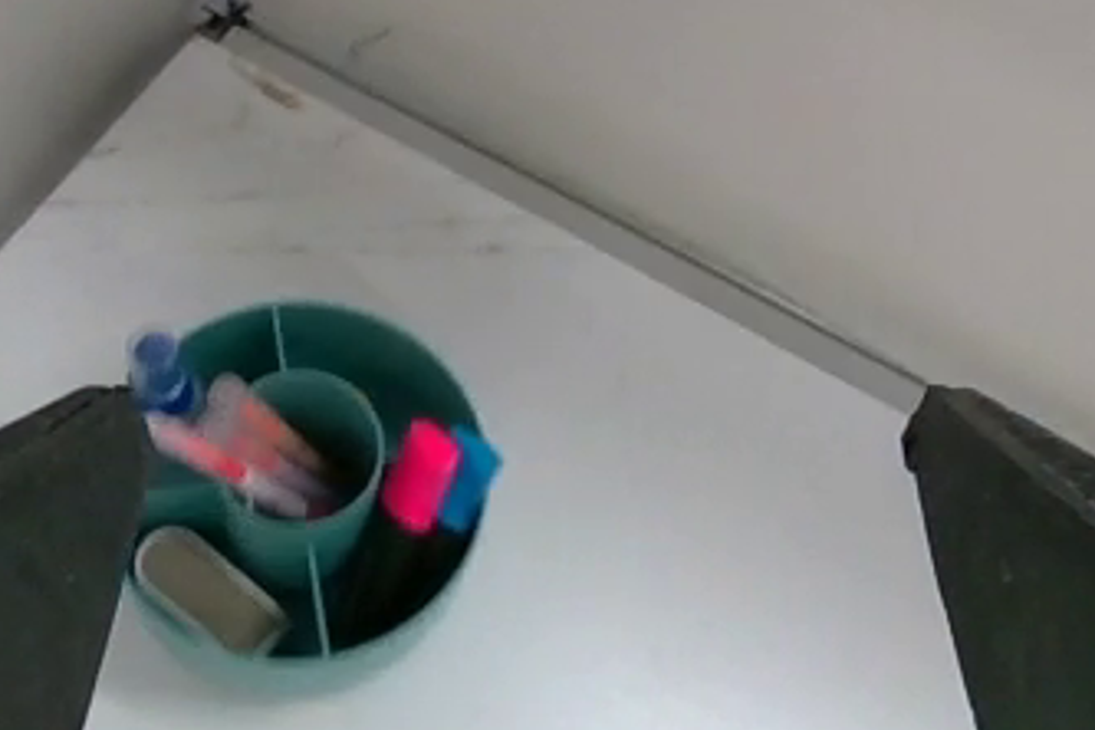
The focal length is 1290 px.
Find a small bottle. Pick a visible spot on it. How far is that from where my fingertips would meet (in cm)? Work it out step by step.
Where the fingertips would meet: at (527, 412), depth ≈ 14.9 cm
Small bottle: at (162, 383), depth ≈ 45.4 cm
Ahead = object depth - fingertip depth = 45.4 - 14.9 = 30.5 cm
Right of the fingertips ≈ -14.1 cm
Down from the fingertips ≈ 2.3 cm
Straight-line distance = sqrt(ahead^2 + right^2 + down^2) = sqrt(30.5^2 + (-14.1)^2 + 2.3^2) = 33.7 cm
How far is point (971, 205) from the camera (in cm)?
57.5
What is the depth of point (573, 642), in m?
0.583
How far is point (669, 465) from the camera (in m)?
0.636
